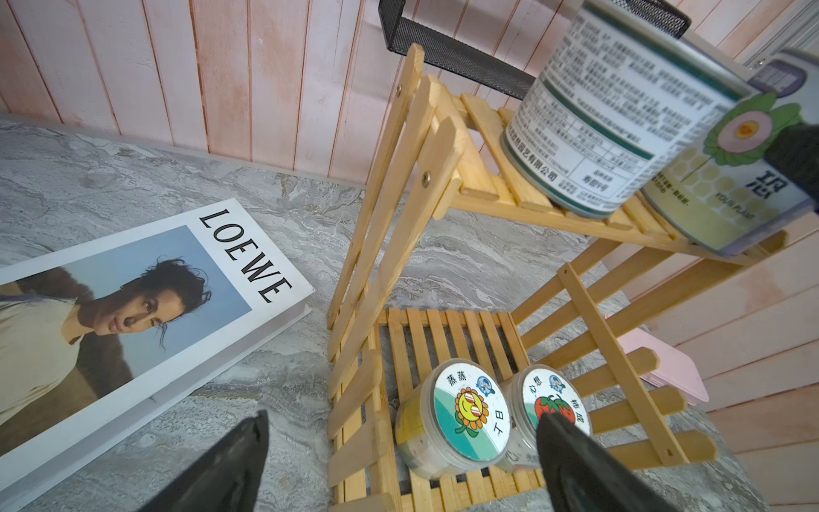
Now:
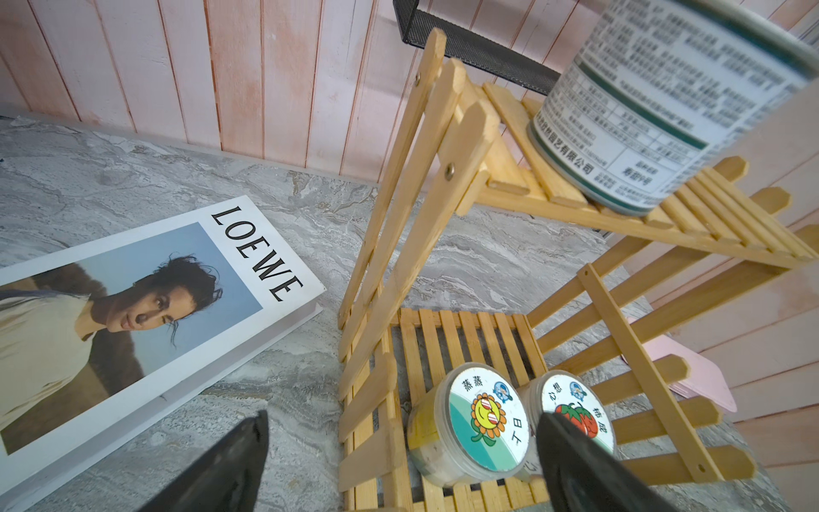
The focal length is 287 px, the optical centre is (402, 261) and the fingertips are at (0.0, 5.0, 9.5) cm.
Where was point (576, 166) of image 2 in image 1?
[542, 173]
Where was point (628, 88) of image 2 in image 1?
[584, 105]
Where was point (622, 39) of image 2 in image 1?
[578, 60]
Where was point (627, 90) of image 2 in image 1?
[583, 106]
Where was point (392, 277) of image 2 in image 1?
[377, 278]
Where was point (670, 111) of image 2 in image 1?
[619, 126]
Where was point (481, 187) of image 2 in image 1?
[455, 193]
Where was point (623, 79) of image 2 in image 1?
[579, 96]
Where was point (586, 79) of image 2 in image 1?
[549, 95]
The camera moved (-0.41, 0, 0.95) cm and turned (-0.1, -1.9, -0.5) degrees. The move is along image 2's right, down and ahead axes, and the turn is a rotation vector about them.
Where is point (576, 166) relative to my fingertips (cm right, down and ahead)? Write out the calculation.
Same point in image 1: (542, 173)
Lens distortion: small
Without the rotation = (542, 173) rotated by (0.1, 1.9, 0.5) degrees = (555, 172)
Shift in x = 555 - 576 = -21 px
Pixels from centre = 555 - 402 = 153 px
Depth = (focal length · move right - pixels from centre · move ahead) / shift = (287 · (-0.41) - 153 · 0.95) / (-21) = (-117.67 - 145.35) / (-21) = -263.02 / (-21) = 12.5 cm
Right of the camera ≈ 7.6 cm
Down from the camera ≈ -3.9 cm
From the fingertips = (right, down, depth) - fingertips = (7.6, -3.9, 12.5) - (0.0, 5.0, 9.5) = (7.6, -8.9, 3.0) cm
Between the fingers? no
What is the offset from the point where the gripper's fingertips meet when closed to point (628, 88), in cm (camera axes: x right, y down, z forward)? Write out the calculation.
Same point in image 1: (584, 105)
Lens distortion: small
Without the rotation = (584, 105) rotated by (0.1, 1.9, 0.5) degrees = (599, 103)
Shift in x = 599 - 628 = -29 px
Pixels from centre = 599 - 402 = 197 px
Depth = (focal length · move right - pixels from centre · move ahead) / shift = (287 · (-0.41) - 197 · 0.95) / (-29) = (-117.67 - 187.15) / (-29) = -304.82 / (-29) = 10.5 cm
Right of the camera ≈ 8.3 cm
Down from the camera ≈ -5.9 cm
From the fingertips = (right, down, depth) - fingertips = (8.3, -5.9, 10.5) - (0.0, 5.0, 9.5) = (8.3, -10.9, 1.0) cm
Between the fingers? no
